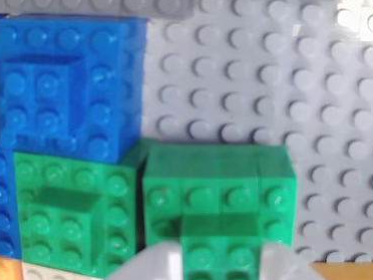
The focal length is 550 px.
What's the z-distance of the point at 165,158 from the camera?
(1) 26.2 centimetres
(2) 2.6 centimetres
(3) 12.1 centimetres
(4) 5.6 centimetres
3
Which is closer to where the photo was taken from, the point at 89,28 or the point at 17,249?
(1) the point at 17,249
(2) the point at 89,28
2
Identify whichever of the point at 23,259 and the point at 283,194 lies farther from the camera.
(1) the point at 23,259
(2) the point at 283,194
1
